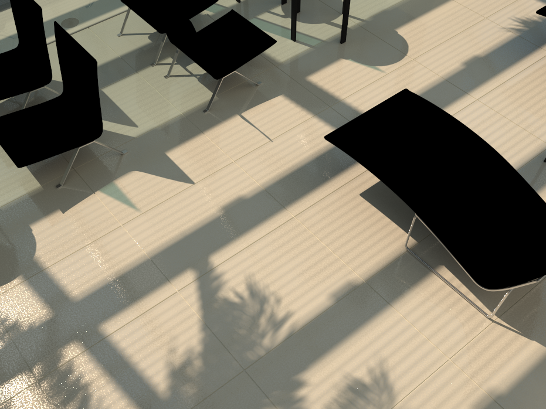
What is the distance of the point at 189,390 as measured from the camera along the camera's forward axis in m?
3.22

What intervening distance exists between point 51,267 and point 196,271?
44.4 inches

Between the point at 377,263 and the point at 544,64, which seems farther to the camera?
the point at 544,64

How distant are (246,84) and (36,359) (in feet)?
10.7

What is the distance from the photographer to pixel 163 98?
5241mm

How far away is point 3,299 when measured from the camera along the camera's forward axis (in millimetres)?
3720

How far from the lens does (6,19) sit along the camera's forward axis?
5.47 meters

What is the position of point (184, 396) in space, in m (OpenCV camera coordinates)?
(-0.58, 1.25, 3.19)

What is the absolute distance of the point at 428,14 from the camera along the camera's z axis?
6128mm

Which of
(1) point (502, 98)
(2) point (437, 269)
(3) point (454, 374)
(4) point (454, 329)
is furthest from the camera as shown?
(1) point (502, 98)

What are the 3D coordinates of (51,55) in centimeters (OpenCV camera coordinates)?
(-231, -152, 574)

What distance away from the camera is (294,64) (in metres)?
5.57

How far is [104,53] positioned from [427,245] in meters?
3.91

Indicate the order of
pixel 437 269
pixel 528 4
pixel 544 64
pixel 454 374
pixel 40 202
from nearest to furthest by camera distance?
pixel 454 374 < pixel 437 269 < pixel 40 202 < pixel 544 64 < pixel 528 4

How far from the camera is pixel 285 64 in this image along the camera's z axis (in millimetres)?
5567

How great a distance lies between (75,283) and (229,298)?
117 cm

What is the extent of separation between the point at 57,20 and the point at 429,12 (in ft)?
13.1

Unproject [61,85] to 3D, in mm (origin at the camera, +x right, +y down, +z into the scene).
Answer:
(-2102, -1156, 5401)

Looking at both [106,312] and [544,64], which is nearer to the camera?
[106,312]

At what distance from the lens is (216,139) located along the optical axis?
15.9ft

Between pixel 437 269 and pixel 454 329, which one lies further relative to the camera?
pixel 437 269

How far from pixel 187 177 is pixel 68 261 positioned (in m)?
1.23

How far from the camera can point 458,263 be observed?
11.7ft
